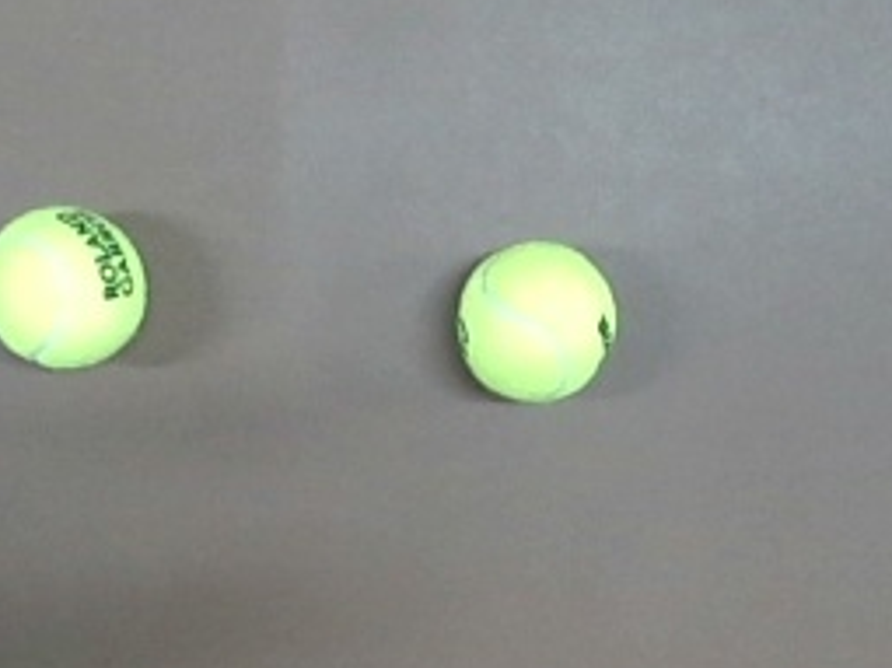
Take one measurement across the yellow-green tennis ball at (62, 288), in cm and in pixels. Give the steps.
Physical span ~ 6.6 cm
Edge pixels: (62, 208), (62, 368)
Apparent span = 368 - 208 = 160 px
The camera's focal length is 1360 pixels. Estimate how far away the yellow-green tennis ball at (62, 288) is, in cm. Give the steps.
Distance from the camera = focal length * physical span / apparent span = 1360 * 6.6 / 160 = 56.1 cm
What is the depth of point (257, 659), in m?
0.637
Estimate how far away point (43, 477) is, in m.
0.622
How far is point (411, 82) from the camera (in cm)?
59.8
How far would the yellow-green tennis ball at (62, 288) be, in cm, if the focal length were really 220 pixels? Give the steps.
Distance from the camera = focal length * physical span / apparent span = 220 * 6.6 / 160 = 9.1 cm
